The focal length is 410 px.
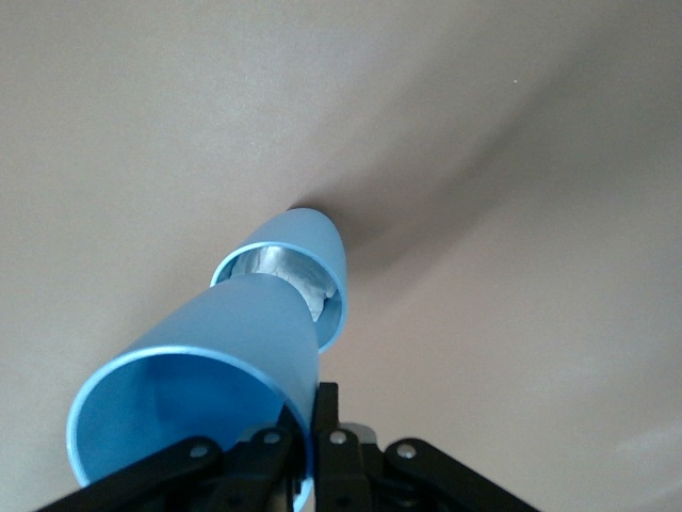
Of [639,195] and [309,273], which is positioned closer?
[309,273]

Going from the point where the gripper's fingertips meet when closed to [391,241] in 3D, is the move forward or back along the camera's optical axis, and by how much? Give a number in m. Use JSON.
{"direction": "forward", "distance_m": 0.162}

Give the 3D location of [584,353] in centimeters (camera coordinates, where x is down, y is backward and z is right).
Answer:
(8.3, -35.3, 20.8)

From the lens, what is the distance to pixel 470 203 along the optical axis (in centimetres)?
30.8

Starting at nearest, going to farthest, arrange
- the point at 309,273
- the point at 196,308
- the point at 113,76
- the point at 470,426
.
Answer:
the point at 196,308 → the point at 309,273 → the point at 113,76 → the point at 470,426

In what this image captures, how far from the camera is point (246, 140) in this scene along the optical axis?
0.303 metres

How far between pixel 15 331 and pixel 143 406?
330 mm

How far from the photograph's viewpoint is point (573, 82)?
27.1cm

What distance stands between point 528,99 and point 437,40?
0.073m

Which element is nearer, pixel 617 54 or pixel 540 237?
pixel 617 54

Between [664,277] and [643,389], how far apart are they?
111 mm

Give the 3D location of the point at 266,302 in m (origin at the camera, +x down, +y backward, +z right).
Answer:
(0.017, -0.161, -0.030)

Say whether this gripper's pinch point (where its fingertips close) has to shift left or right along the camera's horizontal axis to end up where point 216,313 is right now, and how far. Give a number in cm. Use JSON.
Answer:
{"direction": "left", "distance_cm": 3.3}

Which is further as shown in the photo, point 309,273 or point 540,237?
point 540,237

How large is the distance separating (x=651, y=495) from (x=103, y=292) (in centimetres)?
56.5

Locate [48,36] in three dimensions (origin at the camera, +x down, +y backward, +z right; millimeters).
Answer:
(-154, -285, -206)

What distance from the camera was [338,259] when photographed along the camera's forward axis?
252 millimetres

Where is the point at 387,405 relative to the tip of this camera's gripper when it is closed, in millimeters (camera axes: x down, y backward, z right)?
(81, -228, 52)

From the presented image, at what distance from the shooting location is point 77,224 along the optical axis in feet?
1.121

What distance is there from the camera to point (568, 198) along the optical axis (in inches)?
11.86

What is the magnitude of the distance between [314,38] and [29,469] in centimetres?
55.6

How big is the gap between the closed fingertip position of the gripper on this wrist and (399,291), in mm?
190

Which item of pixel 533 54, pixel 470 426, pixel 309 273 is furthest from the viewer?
pixel 470 426

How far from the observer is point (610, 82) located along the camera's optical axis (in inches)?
10.58

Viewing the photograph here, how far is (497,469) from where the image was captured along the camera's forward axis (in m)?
0.414

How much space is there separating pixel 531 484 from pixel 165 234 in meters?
0.430

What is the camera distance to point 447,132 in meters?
0.289
